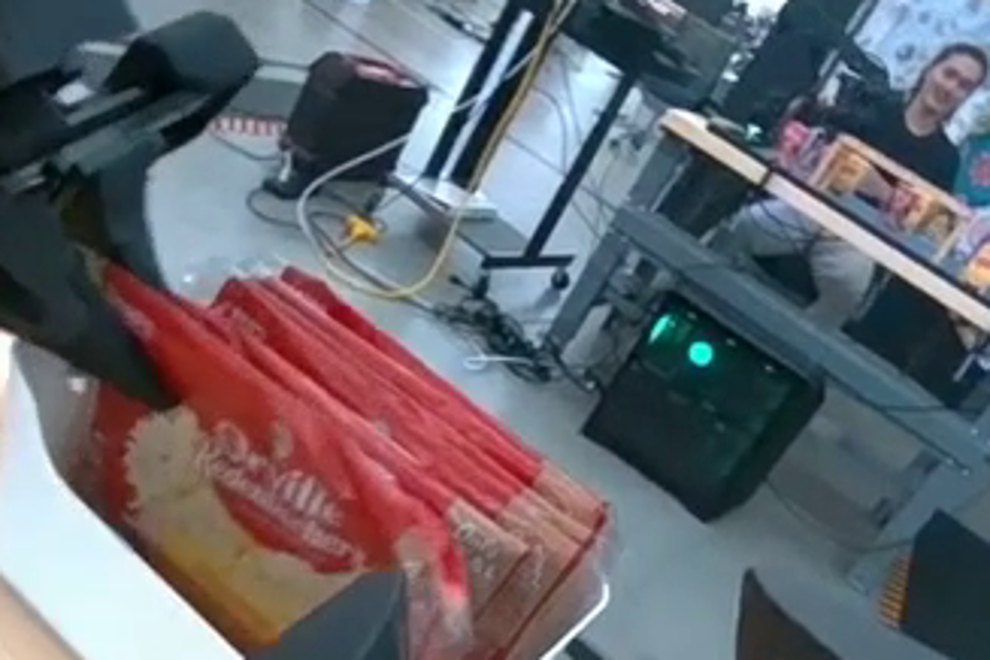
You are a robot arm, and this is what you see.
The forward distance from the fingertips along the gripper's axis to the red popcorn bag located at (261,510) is 0.19 m.
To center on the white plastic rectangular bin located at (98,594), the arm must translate left.
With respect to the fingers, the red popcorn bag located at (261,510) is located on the left.
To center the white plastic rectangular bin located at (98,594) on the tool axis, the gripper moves 0.14 m left and 0.10 m down.
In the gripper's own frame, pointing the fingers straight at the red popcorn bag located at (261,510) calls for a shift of 0.08 m left and 0.08 m down.
